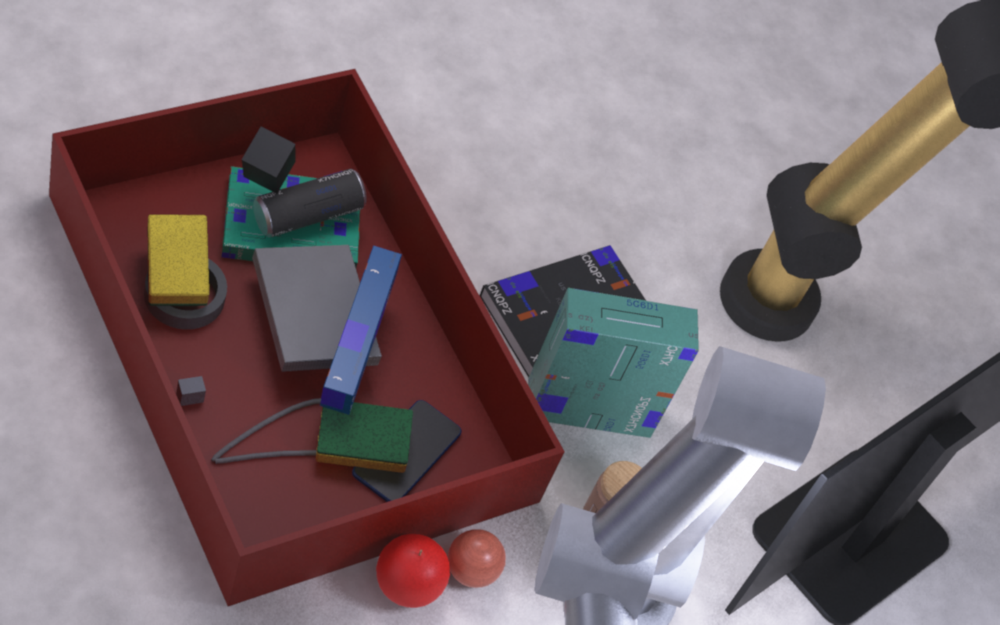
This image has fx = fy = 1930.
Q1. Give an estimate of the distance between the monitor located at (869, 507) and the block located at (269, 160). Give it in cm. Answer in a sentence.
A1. Taking depth into account, the monitor located at (869, 507) and the block located at (269, 160) are 83 centimetres apart.

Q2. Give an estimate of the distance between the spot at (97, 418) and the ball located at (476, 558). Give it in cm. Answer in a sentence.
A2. Taking depth into account, the spot at (97, 418) and the ball located at (476, 558) are 47 centimetres apart.

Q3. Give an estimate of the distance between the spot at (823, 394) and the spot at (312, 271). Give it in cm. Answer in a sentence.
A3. Taking depth into account, the spot at (823, 394) and the spot at (312, 271) are 79 centimetres apart.

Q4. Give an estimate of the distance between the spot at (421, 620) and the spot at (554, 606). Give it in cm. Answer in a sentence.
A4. Taking depth into account, the spot at (421, 620) and the spot at (554, 606) are 16 centimetres apart.

